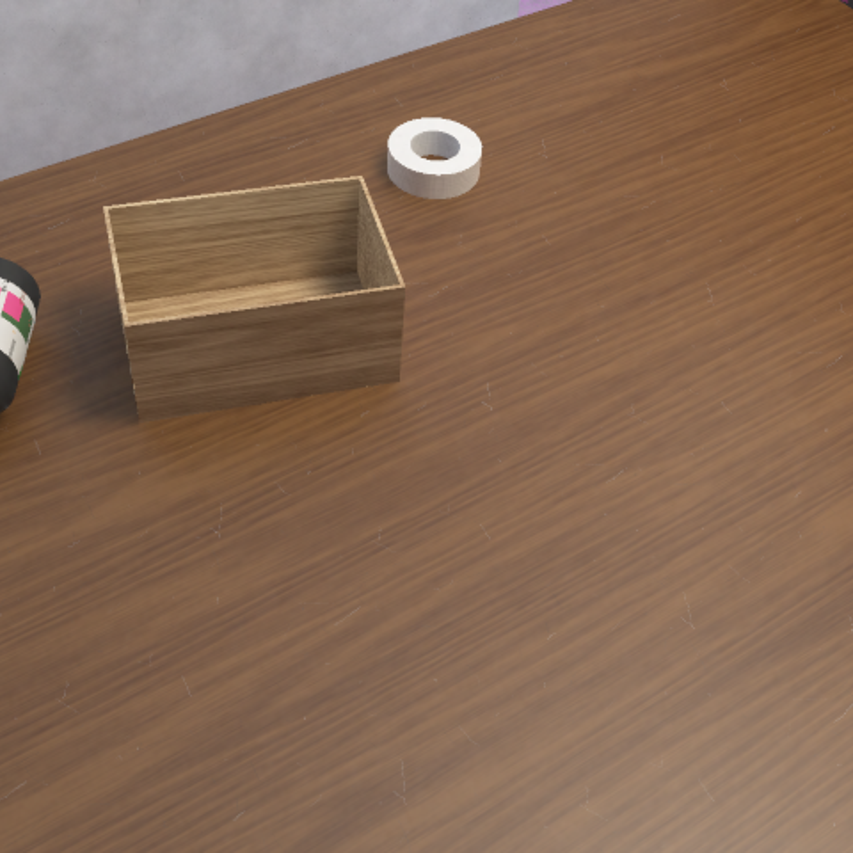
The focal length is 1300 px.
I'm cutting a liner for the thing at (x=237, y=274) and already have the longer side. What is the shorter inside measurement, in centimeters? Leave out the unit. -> 8.8
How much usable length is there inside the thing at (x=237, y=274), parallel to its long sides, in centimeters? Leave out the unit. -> 13.5
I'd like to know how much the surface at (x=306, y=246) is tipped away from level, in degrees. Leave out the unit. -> 90
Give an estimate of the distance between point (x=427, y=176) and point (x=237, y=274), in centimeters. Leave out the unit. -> 14.3
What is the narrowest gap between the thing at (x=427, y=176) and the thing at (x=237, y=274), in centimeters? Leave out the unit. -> 8.0
